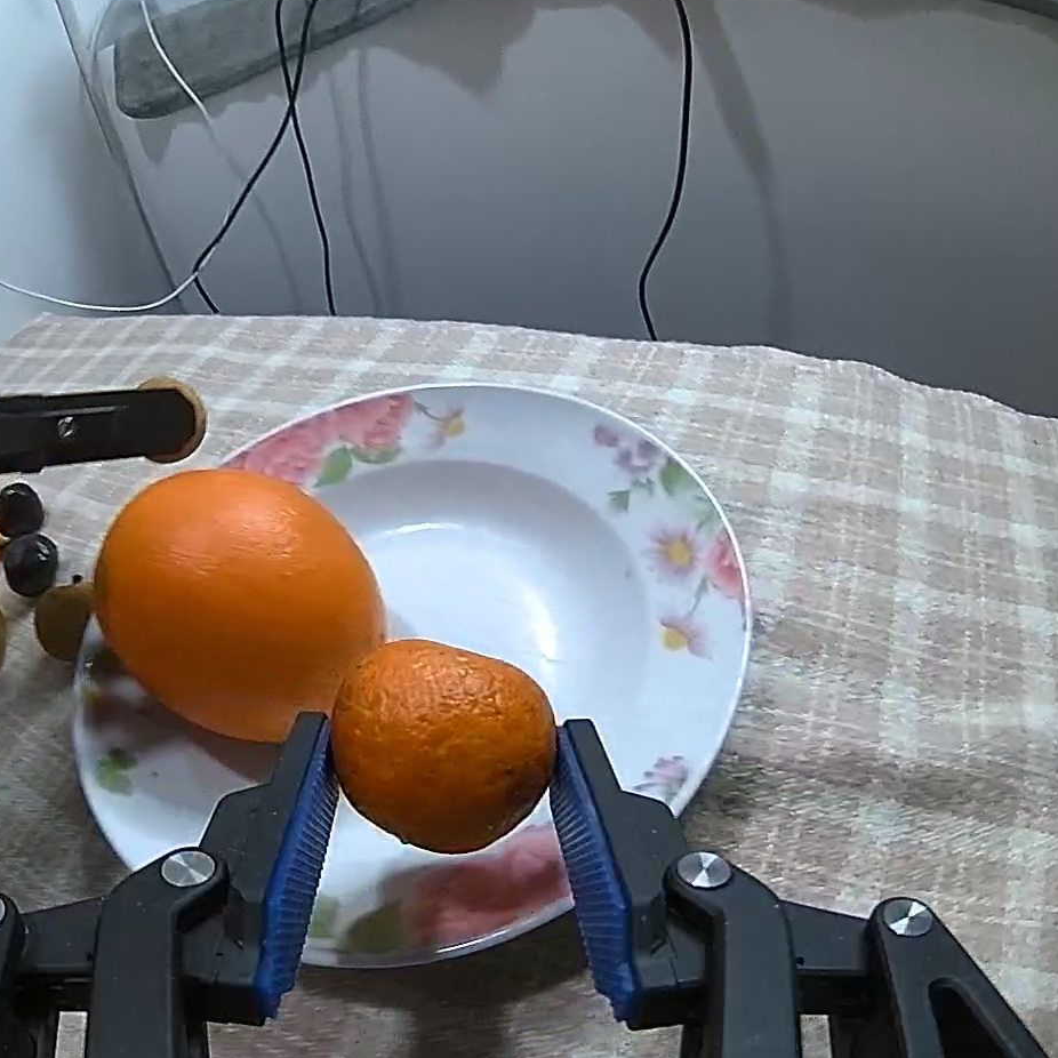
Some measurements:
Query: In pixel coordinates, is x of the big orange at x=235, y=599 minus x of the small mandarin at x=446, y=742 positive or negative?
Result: negative
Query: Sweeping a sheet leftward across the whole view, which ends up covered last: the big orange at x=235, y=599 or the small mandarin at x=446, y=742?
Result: the big orange
